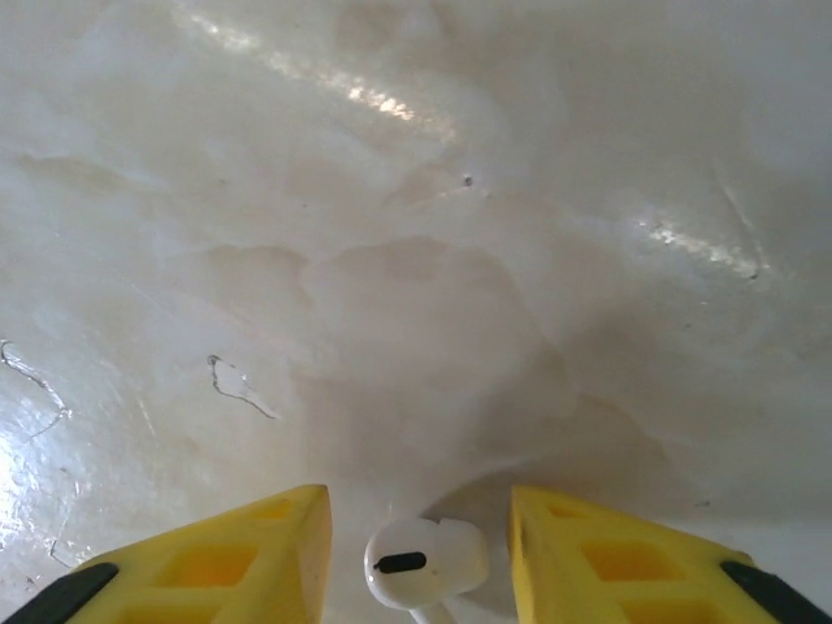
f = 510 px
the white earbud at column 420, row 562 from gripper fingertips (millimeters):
11
